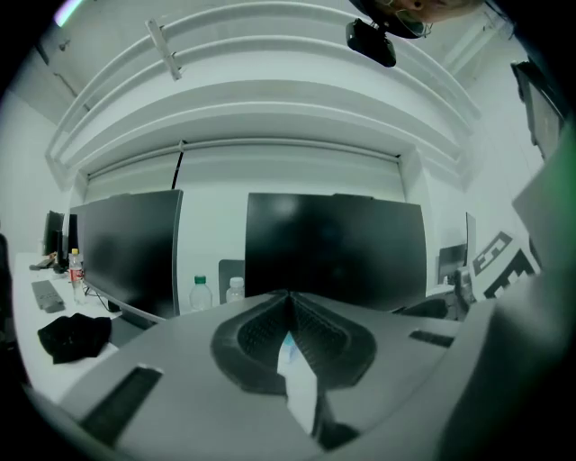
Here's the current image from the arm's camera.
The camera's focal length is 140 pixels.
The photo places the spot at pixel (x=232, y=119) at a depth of 25.2 in.
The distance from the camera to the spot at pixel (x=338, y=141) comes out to 32.9 in.
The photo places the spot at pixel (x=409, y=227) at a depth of 12.6 in.
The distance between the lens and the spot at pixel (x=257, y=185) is 30.9 in.
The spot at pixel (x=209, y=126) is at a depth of 26.0 in.
